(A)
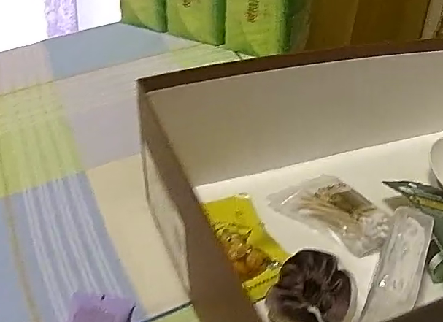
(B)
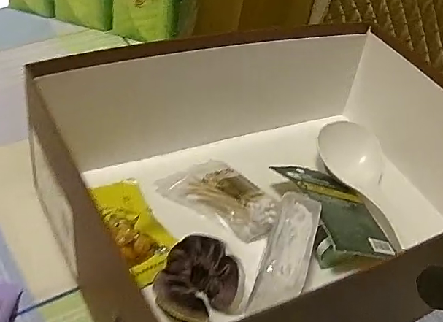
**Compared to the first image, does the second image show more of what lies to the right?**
yes

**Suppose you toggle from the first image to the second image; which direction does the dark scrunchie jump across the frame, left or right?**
left

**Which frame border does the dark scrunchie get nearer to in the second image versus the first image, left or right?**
left

